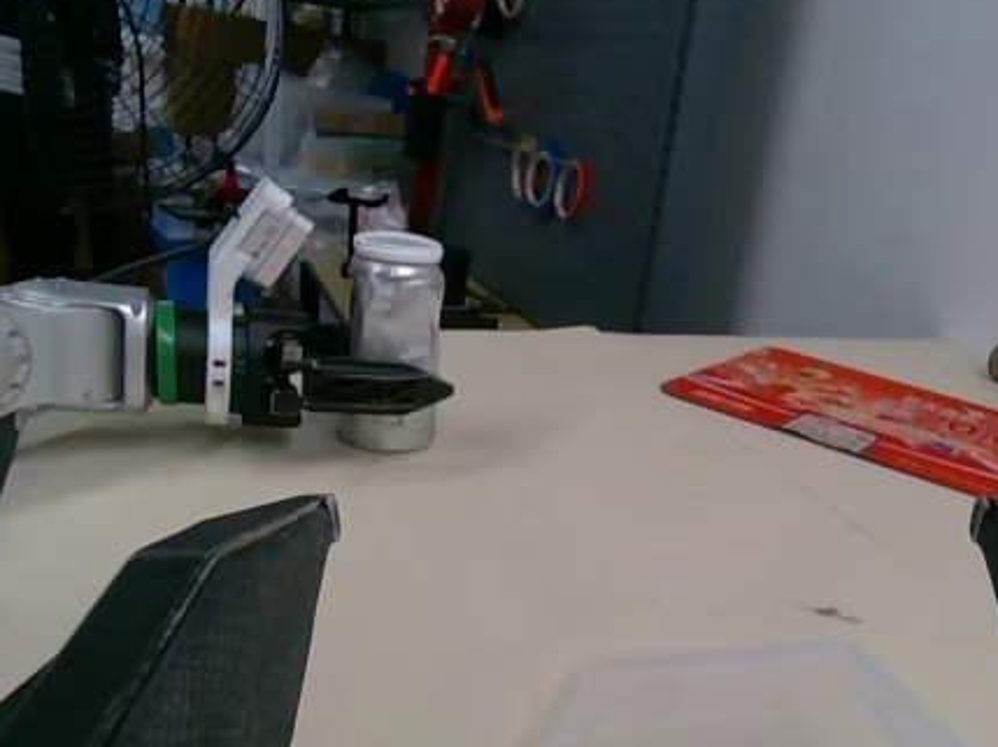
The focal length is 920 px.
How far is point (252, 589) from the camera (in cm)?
8.0
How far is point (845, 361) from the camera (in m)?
0.858
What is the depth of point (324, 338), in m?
0.485
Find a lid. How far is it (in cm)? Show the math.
Location: (394, 247)
Endpoints: (354, 247), (443, 247)
Apparent span = 443 - 354 = 89 px
True span ~ 4.6 cm
Distance from the camera = focal length * true span / apparent span = 920 * 4.6 / 89 = 47.6 cm
